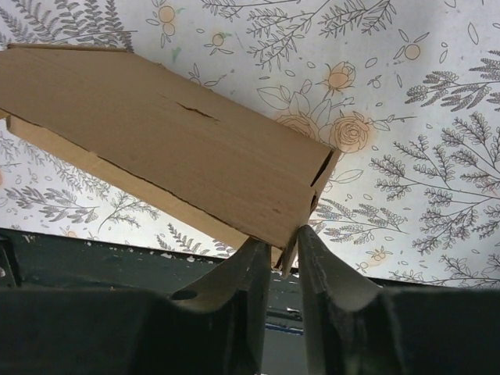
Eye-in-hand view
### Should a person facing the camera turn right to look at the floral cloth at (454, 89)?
No.

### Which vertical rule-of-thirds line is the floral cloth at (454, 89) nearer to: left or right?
Right.

